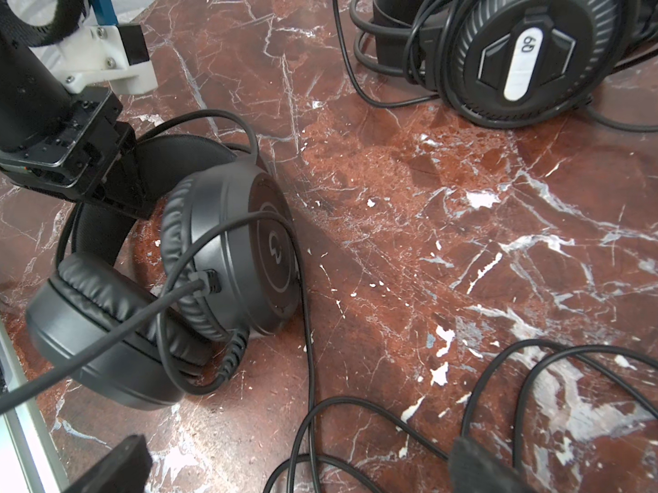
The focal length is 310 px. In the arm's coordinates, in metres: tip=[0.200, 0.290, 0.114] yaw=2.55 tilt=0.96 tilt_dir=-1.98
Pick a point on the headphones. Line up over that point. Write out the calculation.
Headphones: pixel (216, 184)
Spot straight below the gripper: (334, 445)
Error right in the image ≈ -0.044 m
Error up in the image ≈ 0.117 m
Image right, in the arm's axes = (cos(yaw), sin(yaw)) = (cos(2.55), sin(2.55)) = (-0.830, 0.558)
Image up, in the arm's axes = (-sin(yaw), cos(yaw)) = (-0.558, -0.830)
Move = error right × image right + error up × image up = -0.044 × (-0.830, 0.558) + 0.117 × (-0.558, -0.830) = (-0.029, -0.122) m
Goal = tip + move = (0.200, 0.290) + (-0.029, -0.122) = (0.171, 0.168) m
Distance to move = √((-0.029)² + (-0.122)²) = 0.125 m
Already lined up (within 0.02 m)? 0.125 ≥ 0.02, so no
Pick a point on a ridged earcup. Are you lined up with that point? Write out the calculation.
Ridged earcup: pixel (174, 211)
Spot straight below the gripper: (334, 445)
Error right in the image ≈ -0.068 m
Error up in the image ≈ 0.106 m
Image right, in the arm's axes = (cos(yaw), sin(yaw)) = (cos(2.55), sin(2.55)) = (-0.830, 0.558)
Image up, in the arm's axes = (-sin(yaw), cos(yaw)) = (-0.558, -0.830)
Move = error right × image right + error up × image up = -0.068 × (-0.830, 0.558) + 0.106 × (-0.558, -0.830) = (-0.003, -0.126) m
Goal = tip + move = (0.200, 0.290) + (-0.003, -0.126) = (0.197, 0.164) m
Distance to move = √((-0.003)² + (-0.126)²) = 0.126 m
Lined up (within 0.02 m)? 0.126 ≥ 0.02, so no
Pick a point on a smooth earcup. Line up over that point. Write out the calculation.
Smooth earcup: pixel (89, 298)
Spot straight below the gripper: (334, 445)
Error right in the image ≈ -0.110 m
Error up in the image ≈ 0.063 m
Image right, in the arm's axes = (cos(yaw), sin(yaw)) = (cos(2.55), sin(2.55)) = (-0.830, 0.558)
Image up, in the arm's axes = (-sin(yaw), cos(yaw)) = (-0.558, -0.830)
Move = error right × image right + error up × image up = -0.110 × (-0.830, 0.558) + 0.063 × (-0.558, -0.830) = (0.056, -0.114) m
Goal = tip + move = (0.200, 0.290) + (0.056, -0.114) = (0.256, 0.176) m
Distance to move = √(0.056² + (-0.114)²) = 0.127 m
Already lined up (within 0.02 m)? 0.127 ≥ 0.02, so no
